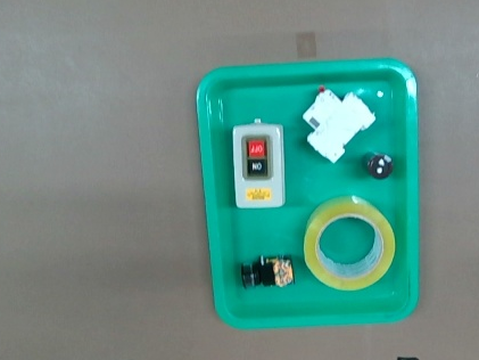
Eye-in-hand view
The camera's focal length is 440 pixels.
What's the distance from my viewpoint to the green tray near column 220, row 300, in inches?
22.5
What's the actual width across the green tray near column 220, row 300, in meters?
0.266
